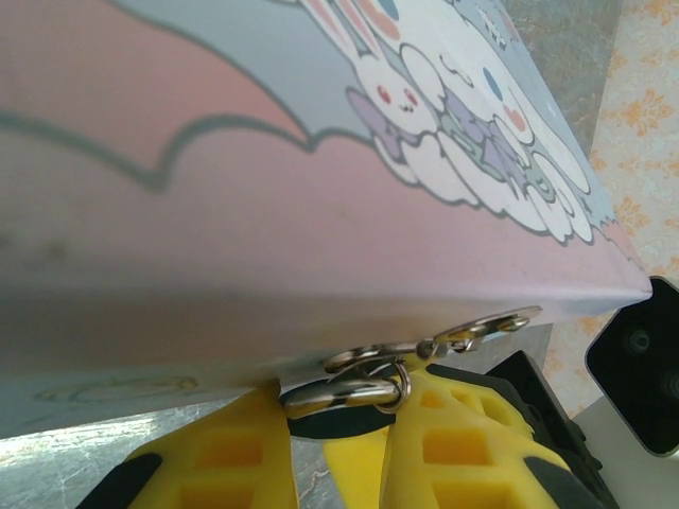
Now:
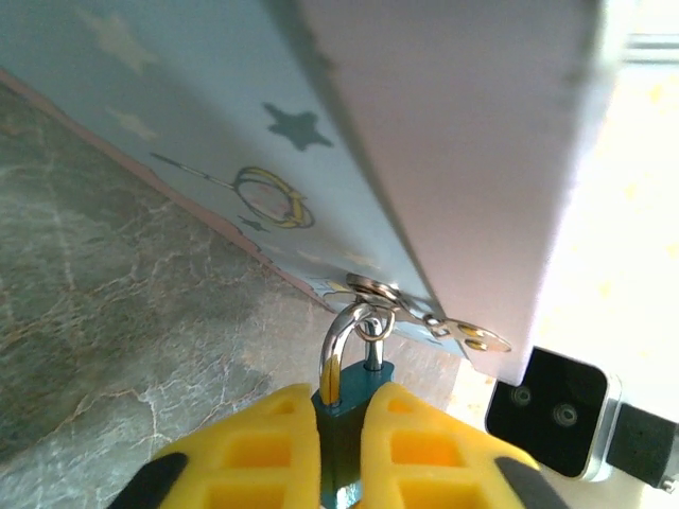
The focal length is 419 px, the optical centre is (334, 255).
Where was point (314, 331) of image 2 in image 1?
hidden
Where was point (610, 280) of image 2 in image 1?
out of view
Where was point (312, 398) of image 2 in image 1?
on the gripper
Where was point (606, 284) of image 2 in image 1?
out of view
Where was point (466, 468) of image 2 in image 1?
on the gripper
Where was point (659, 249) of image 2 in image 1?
out of view
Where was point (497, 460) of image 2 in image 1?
on the gripper
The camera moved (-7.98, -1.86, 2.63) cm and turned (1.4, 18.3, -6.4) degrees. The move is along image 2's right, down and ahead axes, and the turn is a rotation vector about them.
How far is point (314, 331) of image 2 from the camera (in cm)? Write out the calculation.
Same point in image 1: hidden, so can't triangulate
Depth by eye ≈ 16.3 cm
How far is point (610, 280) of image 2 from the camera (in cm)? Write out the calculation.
Same point in image 1: out of view, so can't triangulate
Depth by eye ≈ 56.0 cm
